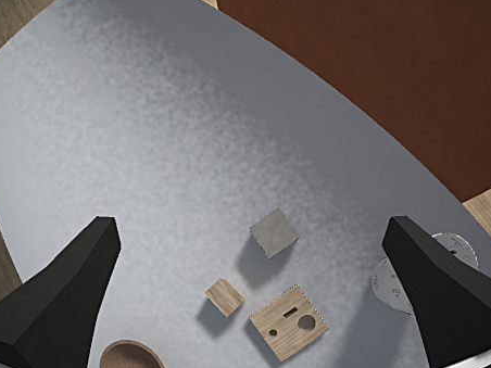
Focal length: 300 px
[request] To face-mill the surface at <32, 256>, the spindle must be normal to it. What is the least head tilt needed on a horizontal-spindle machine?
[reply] 90°
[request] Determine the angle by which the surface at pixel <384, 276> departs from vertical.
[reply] 5°
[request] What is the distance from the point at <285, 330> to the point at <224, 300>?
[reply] 3 inches
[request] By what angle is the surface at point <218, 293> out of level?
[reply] 0°
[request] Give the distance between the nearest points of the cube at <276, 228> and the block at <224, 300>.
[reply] 2 inches
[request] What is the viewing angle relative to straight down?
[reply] 18°
